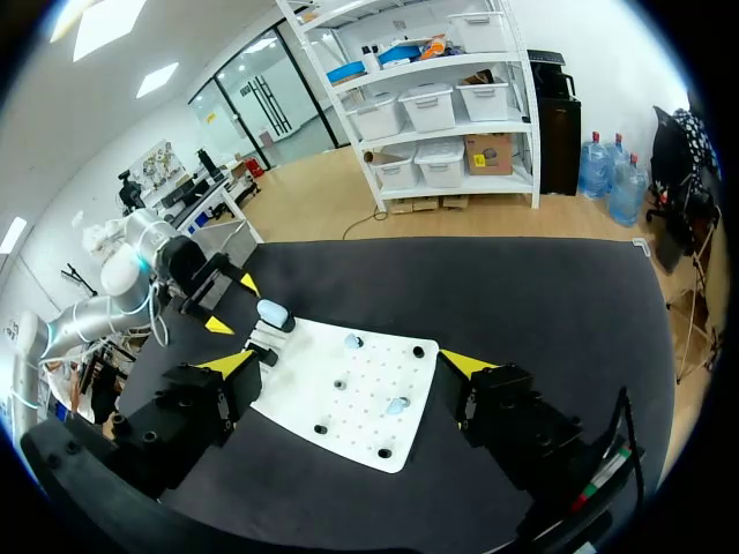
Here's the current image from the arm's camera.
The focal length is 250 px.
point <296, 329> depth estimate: 0.36 m.
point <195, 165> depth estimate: 3.64 m.
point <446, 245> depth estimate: 0.37 m.
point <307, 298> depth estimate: 0.41 m.
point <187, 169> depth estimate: 3.51 m.
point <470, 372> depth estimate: 0.08 m.
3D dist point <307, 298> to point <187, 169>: 4.76 m.
